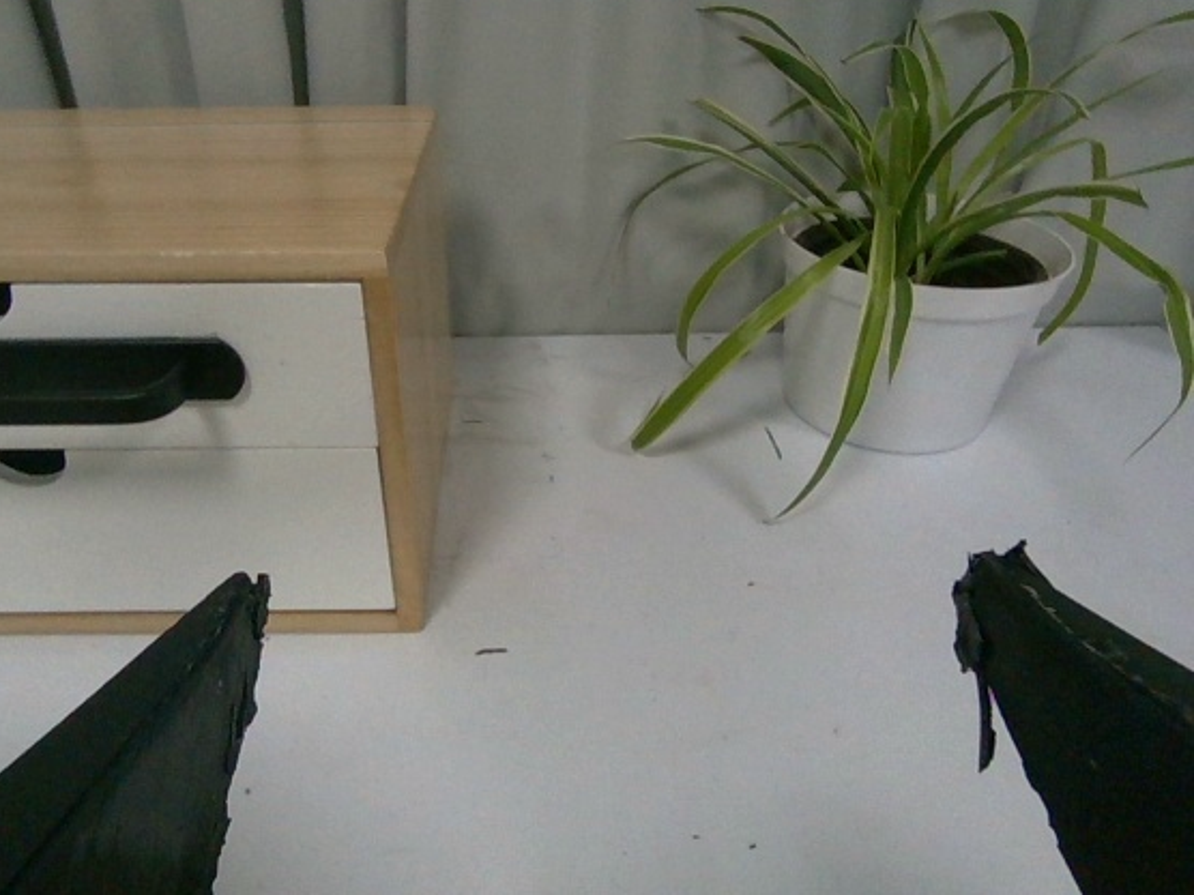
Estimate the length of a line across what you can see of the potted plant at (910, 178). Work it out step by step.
True span ≈ 28.5 cm
Endpoints: (910, 24), (910, 449)
Apparent span = 449 - 24 = 425 px
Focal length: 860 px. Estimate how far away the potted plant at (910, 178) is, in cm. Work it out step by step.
Distance = focal length × true span / apparent span = 860 × 28.5 / 425 = 57.7 cm
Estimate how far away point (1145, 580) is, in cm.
46.8
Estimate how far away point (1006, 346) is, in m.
0.527
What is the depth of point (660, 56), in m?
0.587
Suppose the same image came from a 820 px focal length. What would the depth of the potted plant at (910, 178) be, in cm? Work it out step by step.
Distance = focal length × true span / apparent span = 820 × 28.5 / 425 = 55.0 cm
